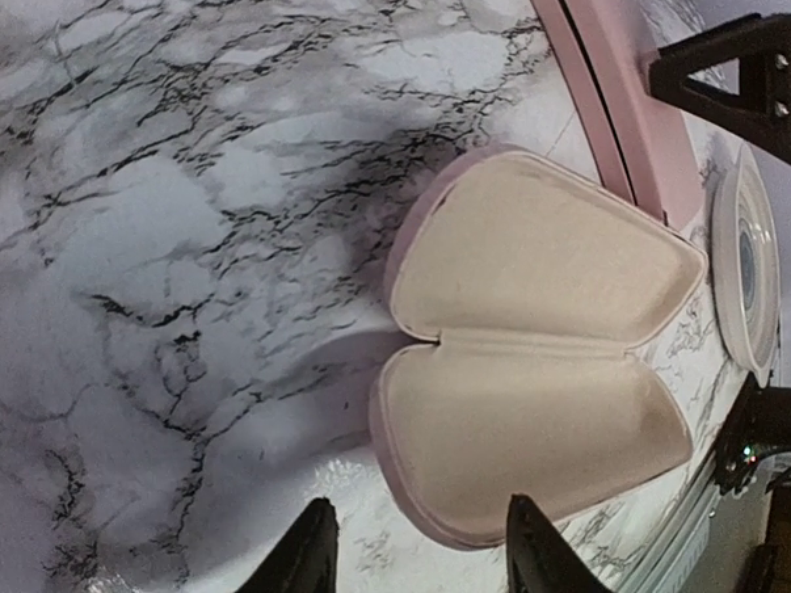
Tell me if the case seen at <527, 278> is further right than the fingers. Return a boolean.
true
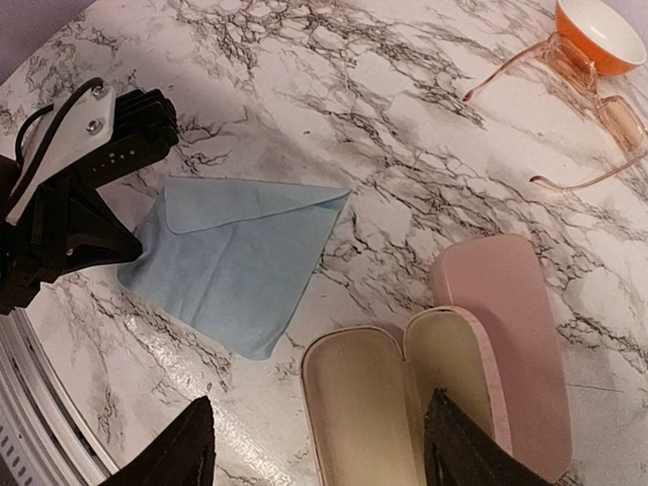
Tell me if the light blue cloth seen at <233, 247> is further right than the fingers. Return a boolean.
false
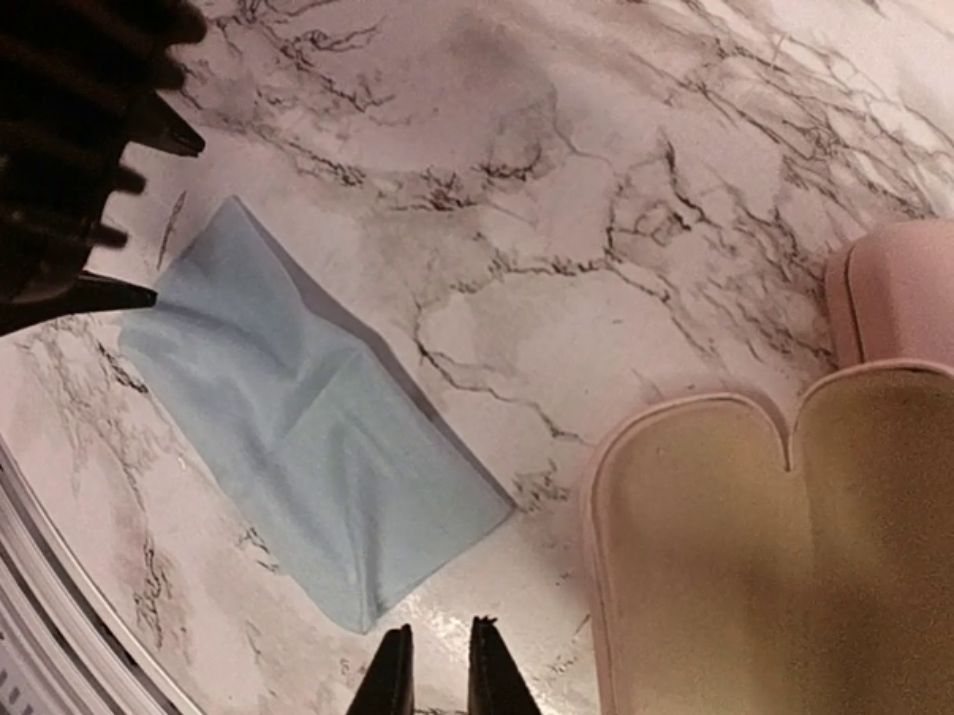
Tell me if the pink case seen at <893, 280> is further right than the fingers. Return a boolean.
true
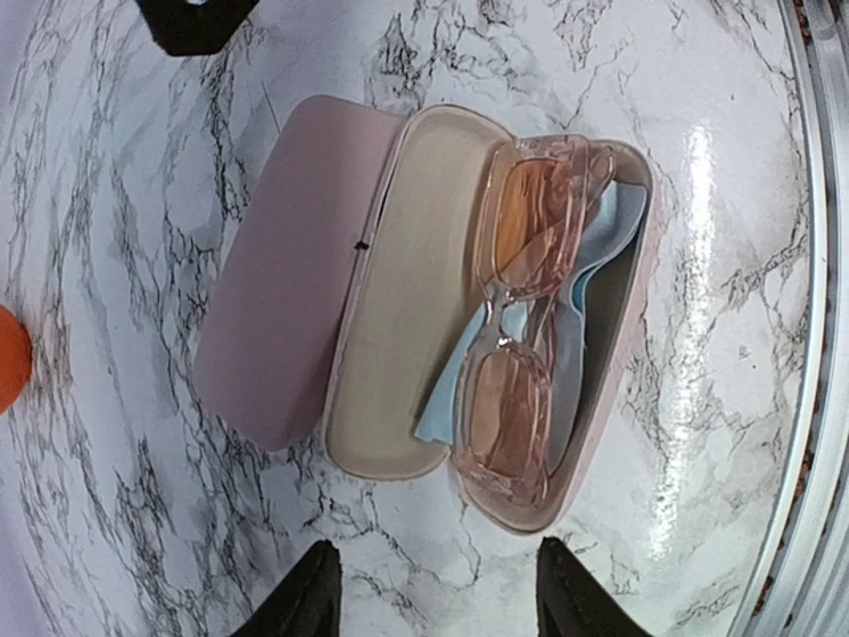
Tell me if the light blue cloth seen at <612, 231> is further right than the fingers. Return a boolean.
true
